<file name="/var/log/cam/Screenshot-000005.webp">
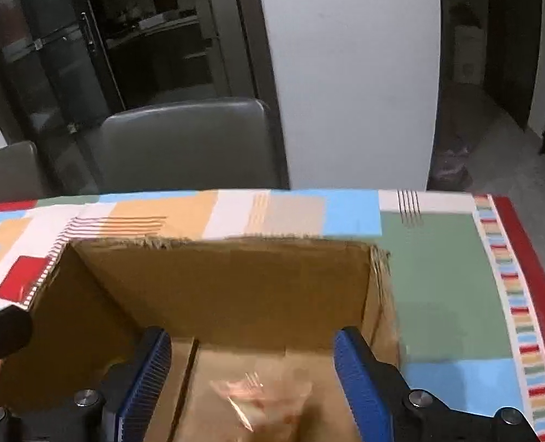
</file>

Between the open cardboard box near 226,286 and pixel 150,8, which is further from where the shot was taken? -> I think pixel 150,8.
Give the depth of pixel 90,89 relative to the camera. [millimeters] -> Looks like 1361 mm.
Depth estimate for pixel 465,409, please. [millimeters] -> Roughly 230 mm.
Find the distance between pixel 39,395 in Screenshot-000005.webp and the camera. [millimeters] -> Estimated at 177 mm.
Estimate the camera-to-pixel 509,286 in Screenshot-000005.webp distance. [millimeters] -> Looks like 315 mm.
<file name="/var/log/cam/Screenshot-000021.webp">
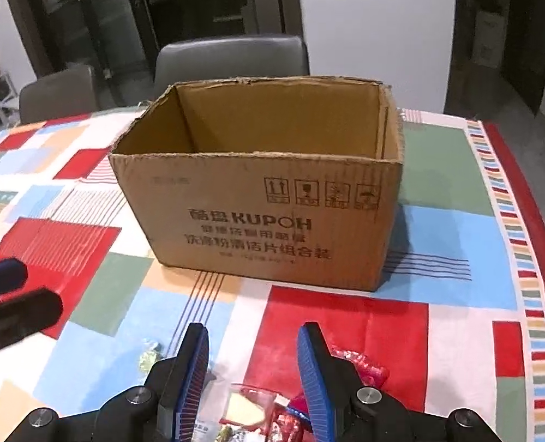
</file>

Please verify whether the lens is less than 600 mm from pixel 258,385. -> yes
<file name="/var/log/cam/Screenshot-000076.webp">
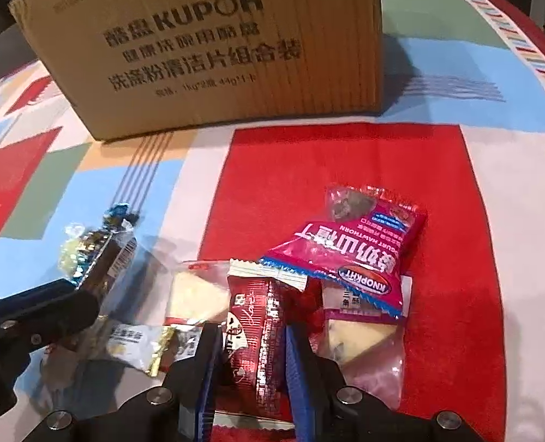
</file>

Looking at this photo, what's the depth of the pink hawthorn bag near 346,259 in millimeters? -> The pink hawthorn bag near 346,259 sits about 131 mm away.
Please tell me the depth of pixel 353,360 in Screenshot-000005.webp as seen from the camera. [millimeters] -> The depth is 98 mm.
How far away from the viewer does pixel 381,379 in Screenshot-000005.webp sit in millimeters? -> It's roughly 86 mm from the lens.
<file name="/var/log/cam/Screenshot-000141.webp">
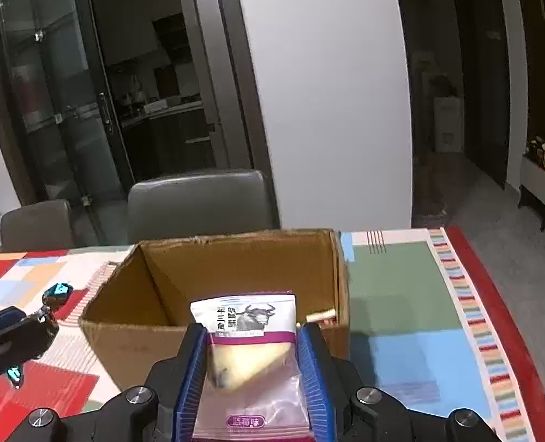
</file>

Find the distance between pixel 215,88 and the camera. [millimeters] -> About 1500 mm from the camera.
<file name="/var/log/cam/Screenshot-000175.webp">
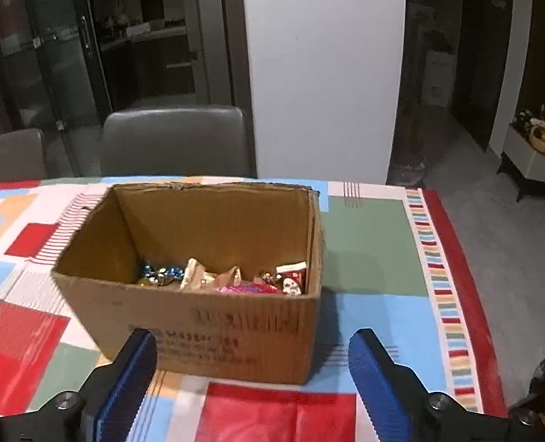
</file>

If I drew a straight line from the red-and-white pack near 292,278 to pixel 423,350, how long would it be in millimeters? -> Roughly 180 mm.
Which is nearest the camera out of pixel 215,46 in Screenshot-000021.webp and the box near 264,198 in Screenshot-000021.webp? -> That would be the box near 264,198 in Screenshot-000021.webp.
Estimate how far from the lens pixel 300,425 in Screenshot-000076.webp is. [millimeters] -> That's 75 mm.
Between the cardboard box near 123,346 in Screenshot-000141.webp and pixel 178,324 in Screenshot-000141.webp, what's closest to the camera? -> That's the cardboard box near 123,346 in Screenshot-000141.webp.
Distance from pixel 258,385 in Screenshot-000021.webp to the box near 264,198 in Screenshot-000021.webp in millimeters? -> 155 mm or so.
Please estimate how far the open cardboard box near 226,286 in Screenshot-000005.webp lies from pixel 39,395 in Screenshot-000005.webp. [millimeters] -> approx 169 mm
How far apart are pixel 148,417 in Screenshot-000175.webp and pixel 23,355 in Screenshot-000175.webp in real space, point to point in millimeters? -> Around 211 mm, point to point.
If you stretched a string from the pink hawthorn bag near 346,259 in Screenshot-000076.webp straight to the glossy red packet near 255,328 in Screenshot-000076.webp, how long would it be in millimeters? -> Around 46 mm, point to point.
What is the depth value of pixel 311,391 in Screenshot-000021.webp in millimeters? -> 89 mm from the camera.
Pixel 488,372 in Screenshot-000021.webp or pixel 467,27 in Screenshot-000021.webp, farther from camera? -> It would be pixel 467,27 in Screenshot-000021.webp.
